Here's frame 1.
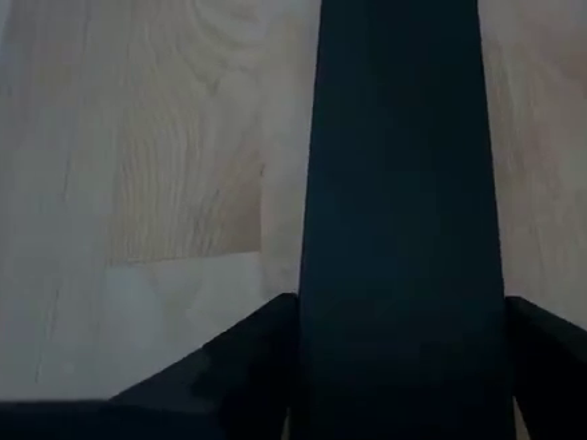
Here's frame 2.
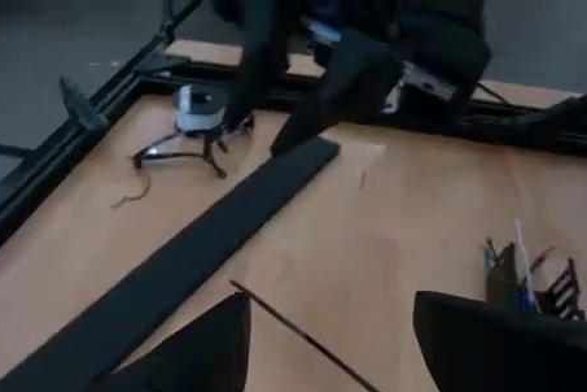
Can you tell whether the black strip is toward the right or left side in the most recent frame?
left
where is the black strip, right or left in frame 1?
right
